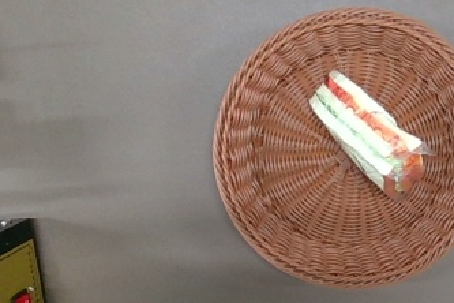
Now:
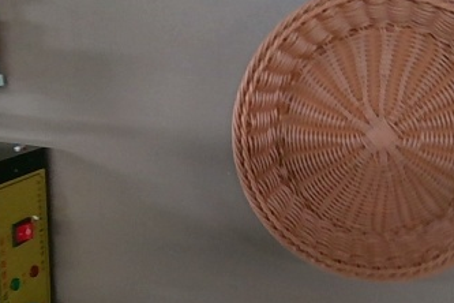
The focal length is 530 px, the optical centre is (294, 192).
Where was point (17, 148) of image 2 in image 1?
[3, 223]
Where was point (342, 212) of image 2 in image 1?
[329, 228]
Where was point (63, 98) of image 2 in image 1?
[42, 168]
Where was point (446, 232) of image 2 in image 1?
[428, 229]
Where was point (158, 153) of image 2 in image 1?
[144, 205]
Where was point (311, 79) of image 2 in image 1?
[279, 110]
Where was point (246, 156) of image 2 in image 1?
[231, 190]
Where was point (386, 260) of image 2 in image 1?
[378, 265]
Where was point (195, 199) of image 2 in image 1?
[186, 243]
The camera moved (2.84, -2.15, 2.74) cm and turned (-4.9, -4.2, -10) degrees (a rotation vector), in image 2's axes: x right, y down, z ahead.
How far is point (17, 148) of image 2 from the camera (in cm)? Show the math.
Match in image 1: (3, 223)
Lens distortion: small
With the camera's turn undone = (3, 223) rotated by (4.9, 4.2, 10) degrees = (54, 132)
Disparity in x = 54 - 17 = 37 px
Pixels from centre = 54 - 294 = -240 px
Depth = (focal length * move right - pixels from centre * move ahead) / disparity = (530 * 2.84 - (-240) * 2.74) / 37 = (1505.2 - (-657.6)) / 37 = 2162.8 / 37 = 58.5 cm
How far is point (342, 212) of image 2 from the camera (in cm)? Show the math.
Match in image 1: (329, 228)
Lens distortion: small
With the camera's turn undone = (329, 228) rotated by (4.9, 4.2, 10) degrees = (365, 192)
Disparity in x = 365 - 342 = 23 px
Pixels from centre = 365 - 294 = 71 px
Depth = (focal length * move right - pixels from centre * move ahead) / disparity = (530 * 2.84 - 71 * 2.74) / 23 = (1505.2 - 194.54) / 23 = 1310.66 / 23 = 57.0 cm
